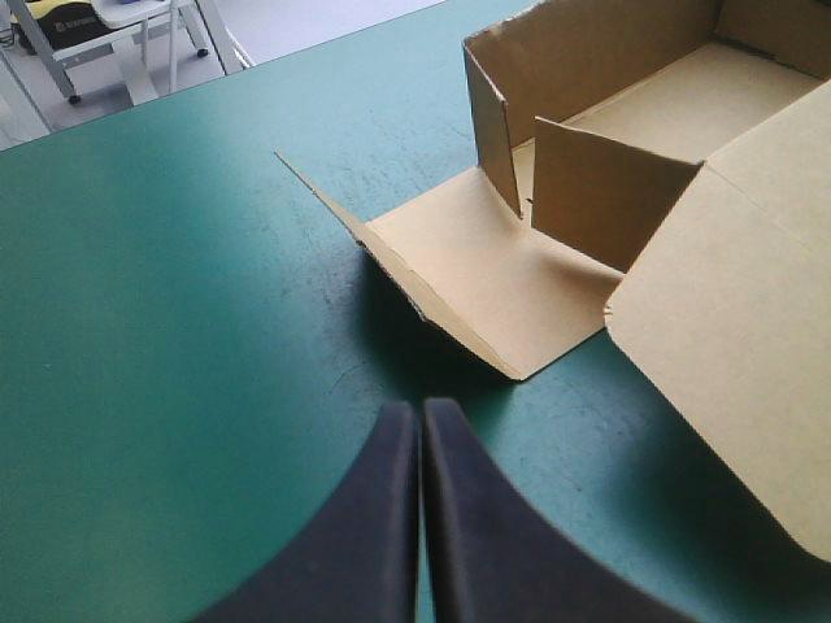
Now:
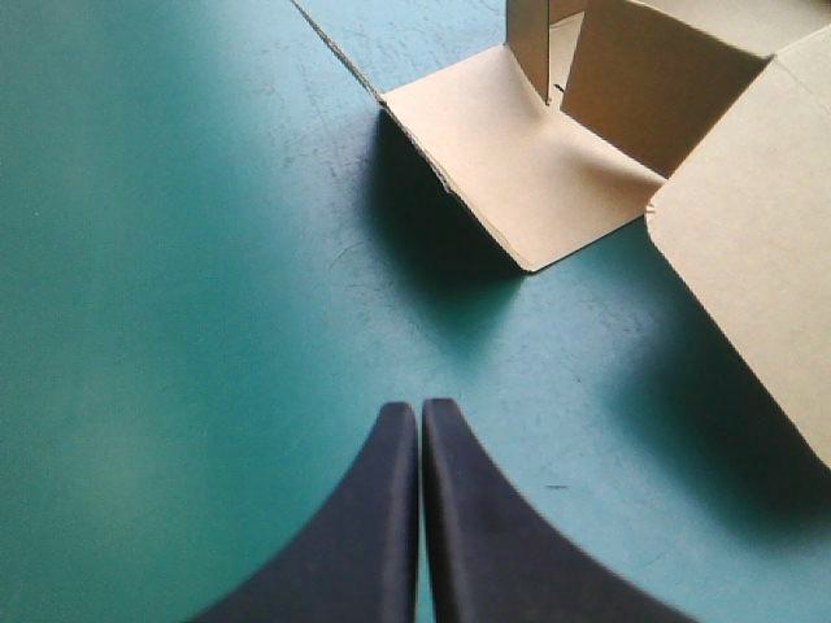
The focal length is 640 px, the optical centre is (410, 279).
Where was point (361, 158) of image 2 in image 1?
[353, 284]
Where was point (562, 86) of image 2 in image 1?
[532, 201]
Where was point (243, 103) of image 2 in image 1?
[240, 241]
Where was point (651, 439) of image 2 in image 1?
[656, 544]
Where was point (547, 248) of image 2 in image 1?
[534, 355]
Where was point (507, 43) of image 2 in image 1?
[479, 165]
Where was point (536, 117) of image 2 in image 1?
[513, 231]
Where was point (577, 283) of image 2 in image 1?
[567, 389]
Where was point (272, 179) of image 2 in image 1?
[270, 311]
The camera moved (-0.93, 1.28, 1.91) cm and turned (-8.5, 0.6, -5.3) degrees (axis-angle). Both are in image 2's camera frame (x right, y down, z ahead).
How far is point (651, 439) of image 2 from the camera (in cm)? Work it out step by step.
In image 1: (656, 544)
Lens distortion: small
Corrected for the turn = (656, 544) rotated by (8.5, -0.6, 5.3) degrees = (616, 458)
Shift in x = 616 − 651 = -35 px
Pixels from centre = 616 − 410 = 206 px
Depth = (focal length × move right − pixels from centre × move ahead) / shift = (640 × (-0.93) − 206 × 1.91) / (-35) = (-595.2 − 393.46) / (-35) = -988.66 / (-35) = 28.2 cm
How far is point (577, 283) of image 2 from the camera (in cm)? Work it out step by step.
In image 1: (567, 389)
Lens distortion: small
Corrected for the turn = (567, 389) rotated by (8.5, -0.6, 5.3) degrees = (551, 306)
Shift in x = 551 − 577 = -26 px
Pixels from centre = 551 − 410 = 141 px
Depth = (focal length × move right − pixels from centre × move ahead) / shift = (640 × (-0.93) − 141 × 1.91) / (-26) = (-595.2 − 269.31) / (-26) = -864.51 / (-26) = 33.3 cm
